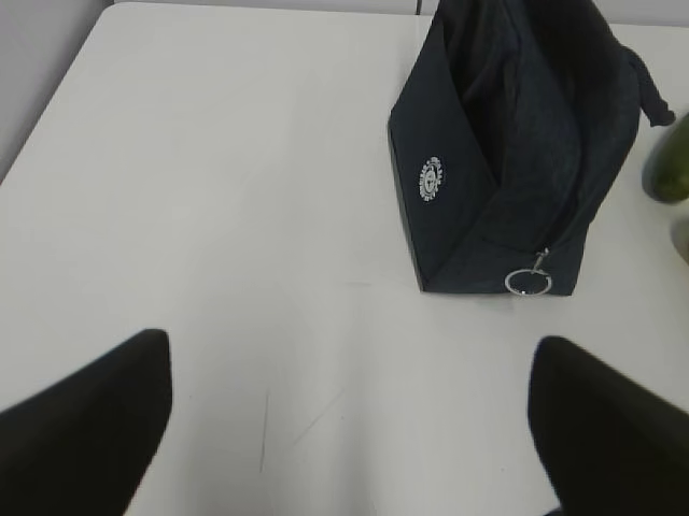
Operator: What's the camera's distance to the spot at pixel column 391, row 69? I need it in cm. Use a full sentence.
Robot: The distance between the lens and the spot at pixel column 391, row 69 is 61.8 cm.
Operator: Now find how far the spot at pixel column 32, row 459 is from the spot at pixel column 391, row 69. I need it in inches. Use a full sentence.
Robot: Taking depth into account, the spot at pixel column 391, row 69 and the spot at pixel column 32, row 459 are 23.7 in apart.
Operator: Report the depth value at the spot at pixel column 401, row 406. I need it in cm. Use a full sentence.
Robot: The spot at pixel column 401, row 406 is at a depth of 37.0 cm.
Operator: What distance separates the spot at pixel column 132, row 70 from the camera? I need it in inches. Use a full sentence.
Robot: In camera coordinates, the spot at pixel column 132, row 70 has a depth of 23.3 in.
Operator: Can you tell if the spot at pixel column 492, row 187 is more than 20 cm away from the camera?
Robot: Yes
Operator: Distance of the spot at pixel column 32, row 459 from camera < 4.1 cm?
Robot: No
